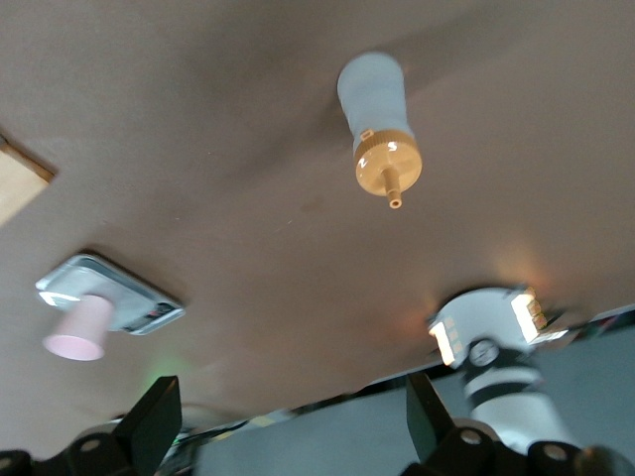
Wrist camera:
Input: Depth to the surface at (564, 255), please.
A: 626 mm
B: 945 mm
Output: A
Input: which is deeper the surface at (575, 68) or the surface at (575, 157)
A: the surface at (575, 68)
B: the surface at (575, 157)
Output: B
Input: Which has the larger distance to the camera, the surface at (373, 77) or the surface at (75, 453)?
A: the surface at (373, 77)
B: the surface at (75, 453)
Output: A
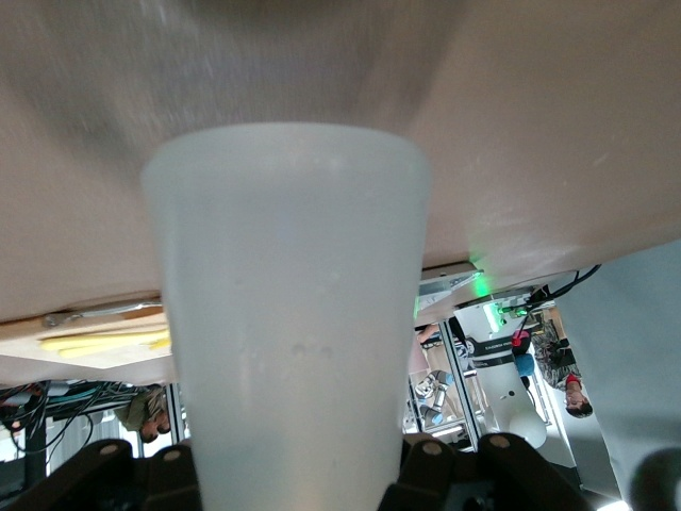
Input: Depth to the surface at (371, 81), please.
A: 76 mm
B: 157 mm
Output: B
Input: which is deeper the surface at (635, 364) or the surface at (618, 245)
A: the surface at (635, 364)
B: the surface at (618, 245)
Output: A
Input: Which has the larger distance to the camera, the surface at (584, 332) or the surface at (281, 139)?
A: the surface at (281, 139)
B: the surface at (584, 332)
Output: B
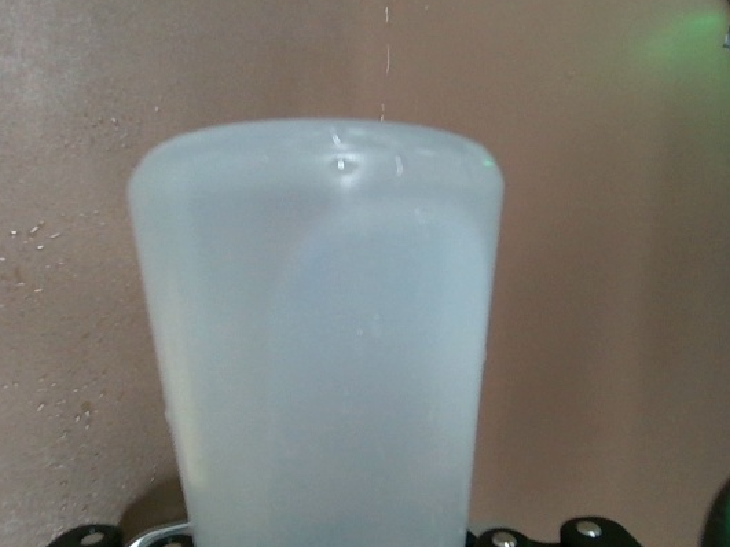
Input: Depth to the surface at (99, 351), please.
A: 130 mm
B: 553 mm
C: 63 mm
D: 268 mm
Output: D
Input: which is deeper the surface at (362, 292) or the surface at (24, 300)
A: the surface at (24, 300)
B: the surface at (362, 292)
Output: A
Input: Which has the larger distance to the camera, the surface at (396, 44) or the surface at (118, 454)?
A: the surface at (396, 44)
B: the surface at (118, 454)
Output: A
